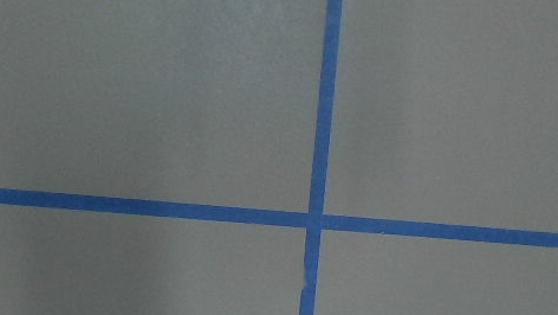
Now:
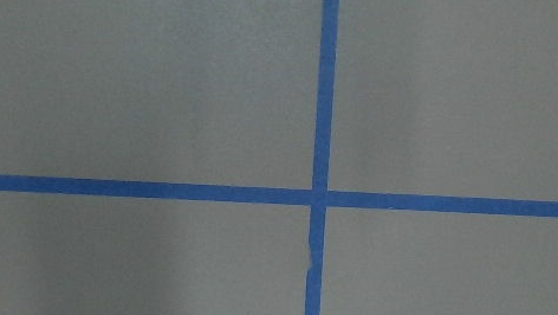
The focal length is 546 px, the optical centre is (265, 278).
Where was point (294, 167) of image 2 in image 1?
[292, 190]
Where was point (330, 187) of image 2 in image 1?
[326, 211]
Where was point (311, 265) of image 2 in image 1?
[305, 285]
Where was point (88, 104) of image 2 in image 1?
[90, 121]
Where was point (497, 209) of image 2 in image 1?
[483, 235]
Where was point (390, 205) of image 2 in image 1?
[383, 229]
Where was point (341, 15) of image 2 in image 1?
[341, 44]
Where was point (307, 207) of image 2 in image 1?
[303, 230]
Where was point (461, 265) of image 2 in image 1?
[448, 289]
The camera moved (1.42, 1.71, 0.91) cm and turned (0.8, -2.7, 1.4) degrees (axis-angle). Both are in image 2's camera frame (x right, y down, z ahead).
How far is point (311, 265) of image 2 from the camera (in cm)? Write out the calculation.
Same point in image 1: (305, 285)
Lens distortion: small
Corrected for the turn = (305, 285) rotated by (-0.8, 2.7, -1.4) degrees = (331, 291)
Disparity in y = 291 - 265 = 26 px
Pixels from centre = 291 - 278 = 13 px
Depth = (focal length · move down - pixels from centre · move ahead) / disparity = (546 · 1.71 - 13 · 0.91) / 26 = (933.66 - 11.83) / 26 = 921.83 / 26 = 35.5 cm
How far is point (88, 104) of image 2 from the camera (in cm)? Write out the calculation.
Same point in image 1: (90, 121)
Lens distortion: small
Corrected for the turn = (90, 121) rotated by (-0.8, 2.7, -1.4) degrees = (115, 135)
Disparity in y = 135 - 104 = 31 px
Pixels from centre = 135 - 278 = -143 px
Depth = (focal length · move down - pixels from centre · move ahead) / disparity = (546 · 1.71 - (-143) · 0.91) / 31 = (933.66 - (-130.13)) / 31 = 1063.79 / 31 = 34.3 cm
